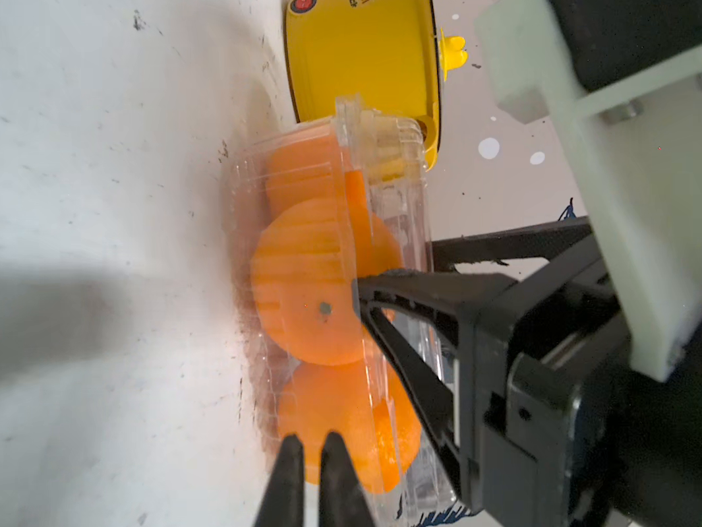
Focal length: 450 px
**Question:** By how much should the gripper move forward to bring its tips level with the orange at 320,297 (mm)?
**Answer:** 88 millimetres.

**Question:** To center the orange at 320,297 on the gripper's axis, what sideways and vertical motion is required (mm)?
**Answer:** Right: 4 millimetres, then down: 30 millimetres.

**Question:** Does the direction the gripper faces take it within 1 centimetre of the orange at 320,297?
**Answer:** No.

